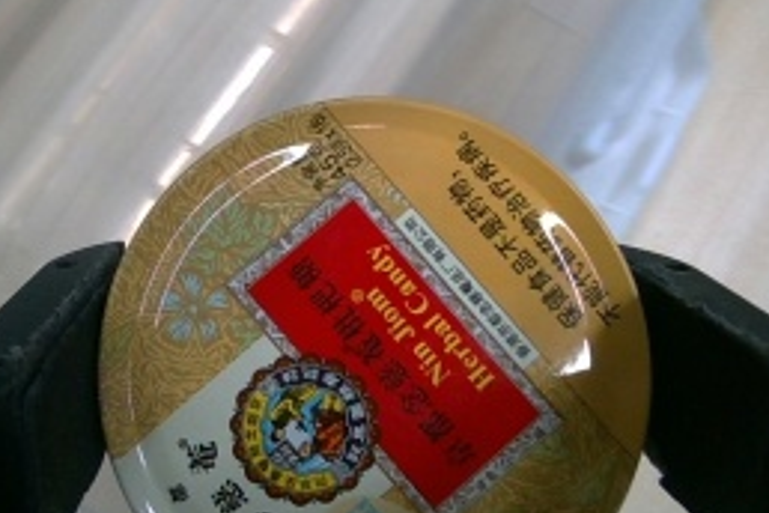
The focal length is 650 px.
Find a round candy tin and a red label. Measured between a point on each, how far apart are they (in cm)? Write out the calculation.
Round candy tin: pixel (377, 377), depth ≈ 7.7 cm
Red label: pixel (344, 296), depth ≈ 7.8 cm
Difference in the image plane ≈ 1.0 cm
Depth difference = 7.8 - 7.7 = 0.1 cm
Straight-line distance = sqrt(difference in the image plane^2 + depth difference^2) = sqrt(1.0^2 + 0.1^2) = 1.0 cm
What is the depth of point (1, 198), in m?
0.241
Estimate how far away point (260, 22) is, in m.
0.253
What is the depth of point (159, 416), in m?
0.077
